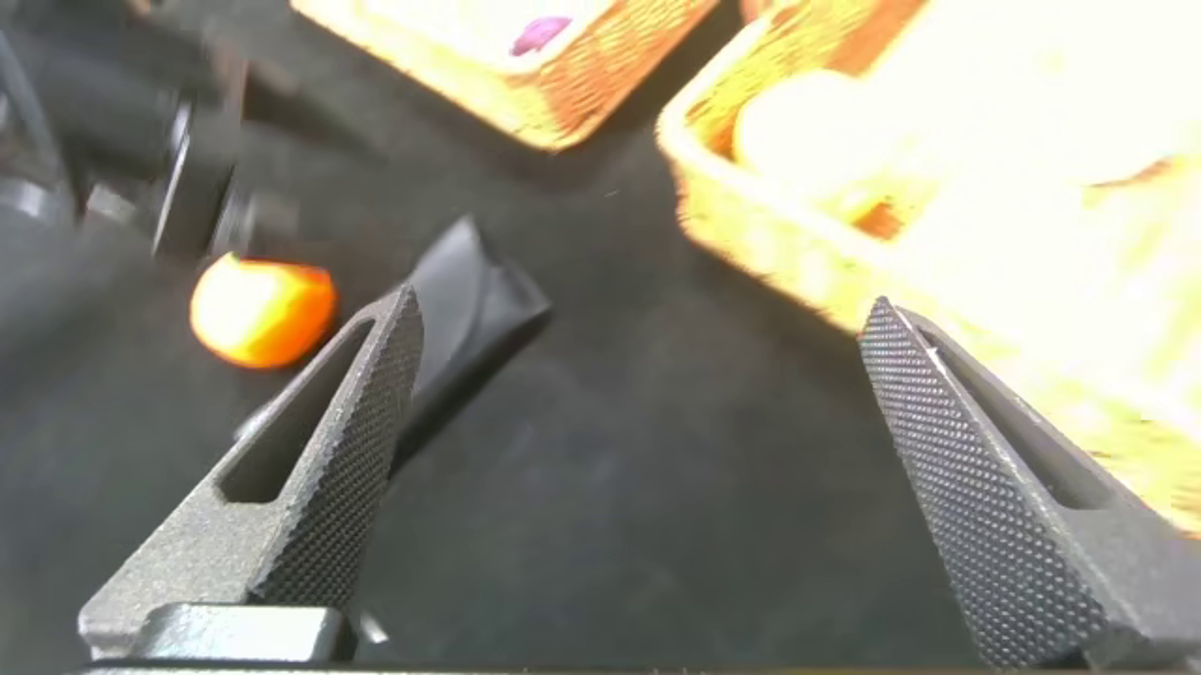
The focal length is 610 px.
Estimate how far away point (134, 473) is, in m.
0.376
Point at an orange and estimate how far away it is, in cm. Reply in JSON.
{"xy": [265, 302], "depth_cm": 34.5}
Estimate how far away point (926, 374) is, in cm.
10.8
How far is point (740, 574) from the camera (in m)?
0.254
